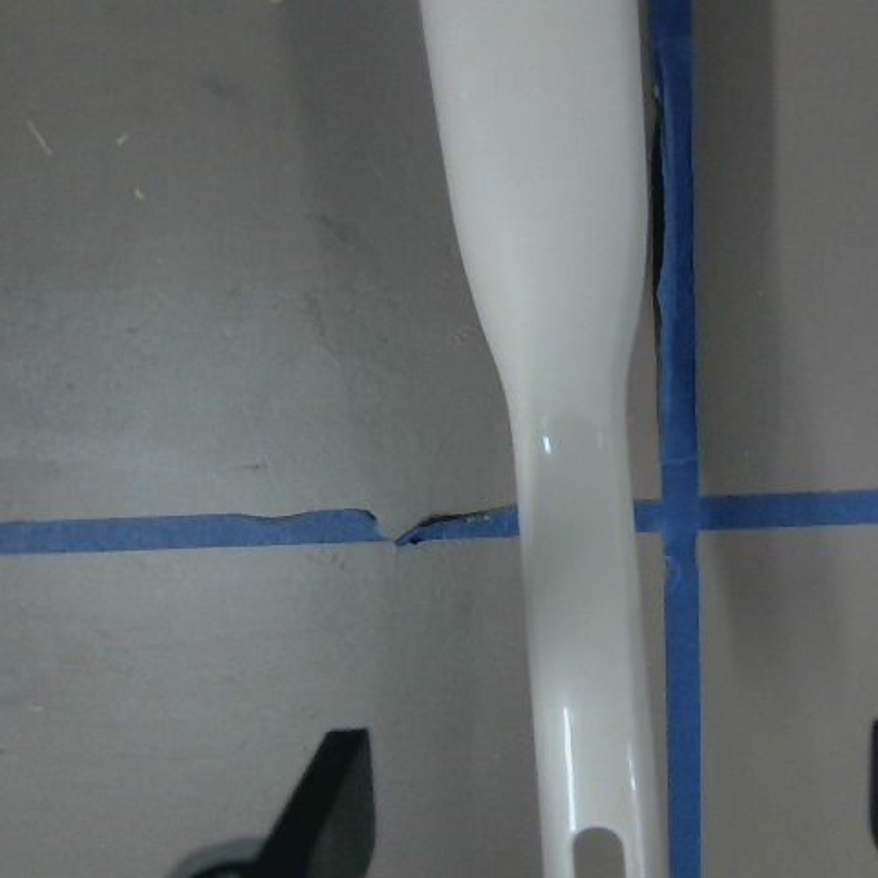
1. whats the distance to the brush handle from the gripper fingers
124 millimeters
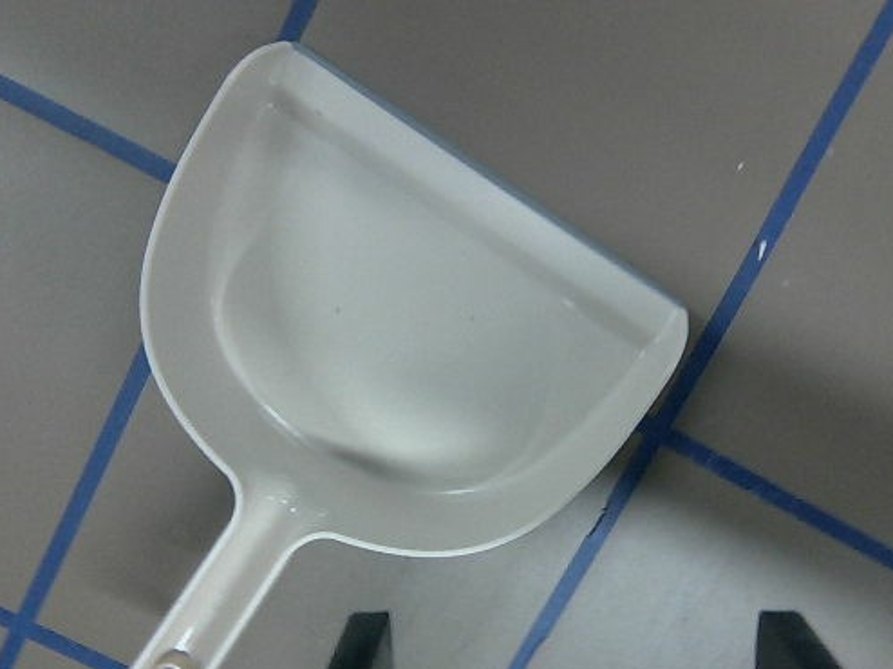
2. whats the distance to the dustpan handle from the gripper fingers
234 millimeters
